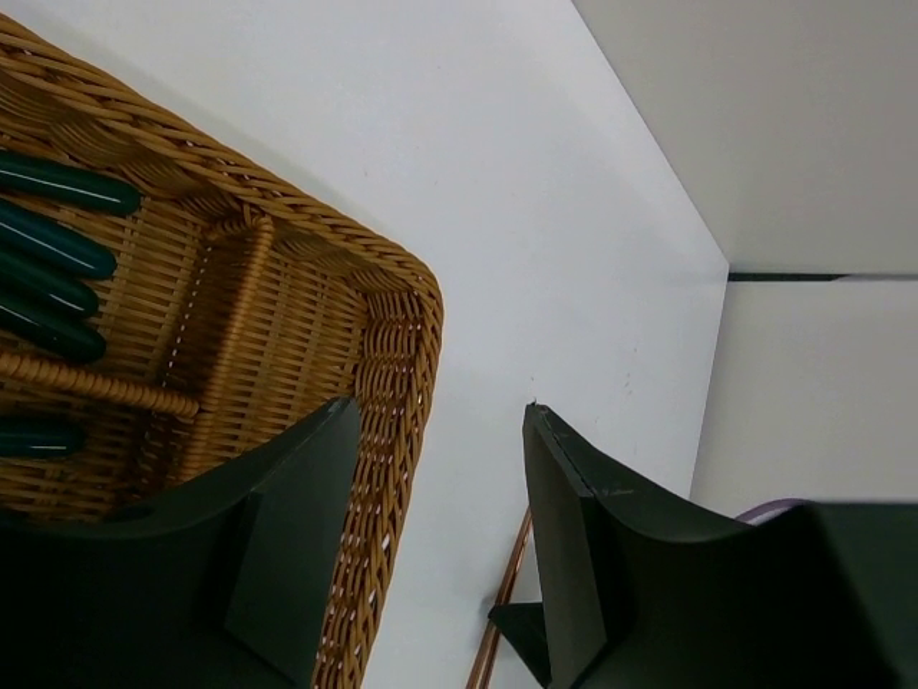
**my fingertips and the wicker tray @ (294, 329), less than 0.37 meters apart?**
yes

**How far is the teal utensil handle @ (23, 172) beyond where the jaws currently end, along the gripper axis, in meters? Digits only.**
0.102

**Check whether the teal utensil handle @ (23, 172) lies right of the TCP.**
no

